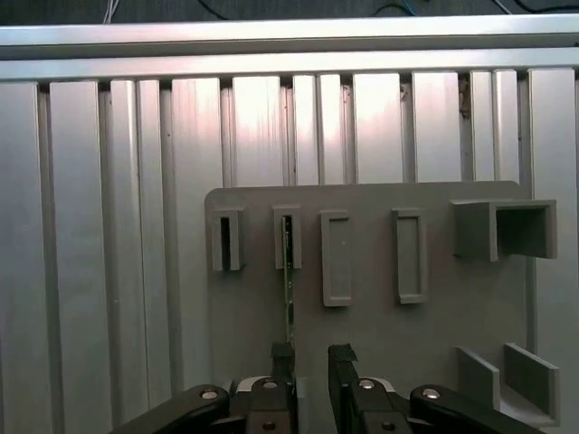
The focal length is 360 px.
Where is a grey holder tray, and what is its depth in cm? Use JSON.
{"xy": [409, 273], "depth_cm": 22.2}
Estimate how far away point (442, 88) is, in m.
0.238
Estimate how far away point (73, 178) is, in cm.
23.3
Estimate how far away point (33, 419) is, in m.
0.233
